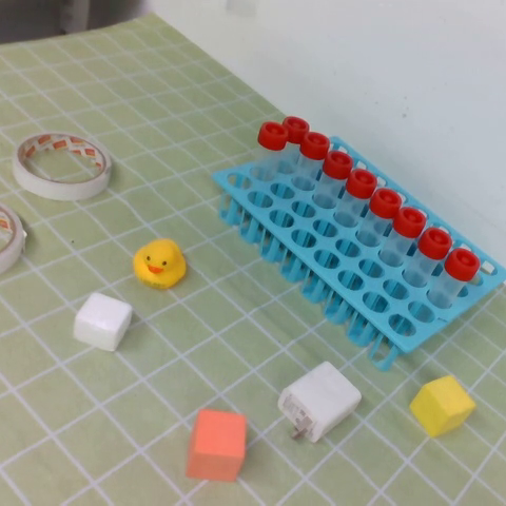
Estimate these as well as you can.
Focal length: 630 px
Seen from the camera, of the yellow cube seen at (441,406) and the orange cube seen at (216,458) the further one is the yellow cube.
Seen from the camera, the red cap seen at (462,264) lies at a depth of 22.6 inches.
The span of the red cap seen at (462,264) from edge to edge is 1.1 inches.
In the real scene, the yellow cube seen at (441,406) and the red cap seen at (462,264) are separated by 5.0 inches, point to point.
The span of the orange cube seen at (216,458) from edge to edge is 1.5 inches.
A grasp on the yellow cube seen at (441,406) requires a jaw opening of about 1.9 inches.
